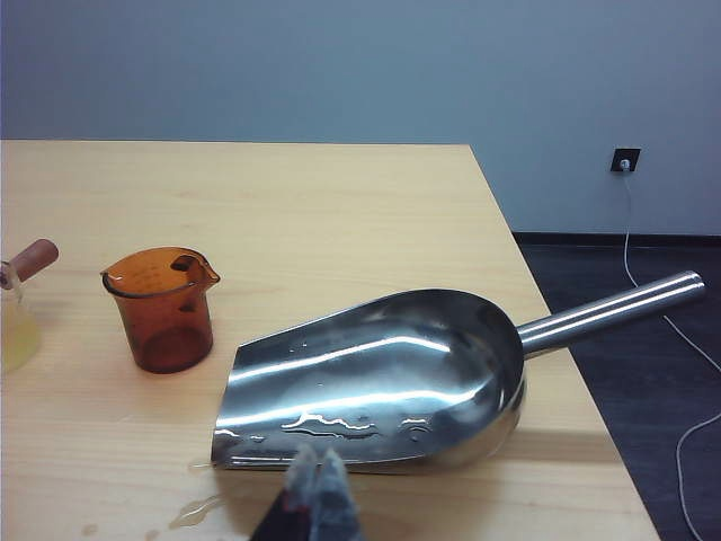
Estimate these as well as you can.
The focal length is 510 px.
Are the gripper fingertips closer than 0.1 metres to the measuring cup at pixel (159, 327)?

No

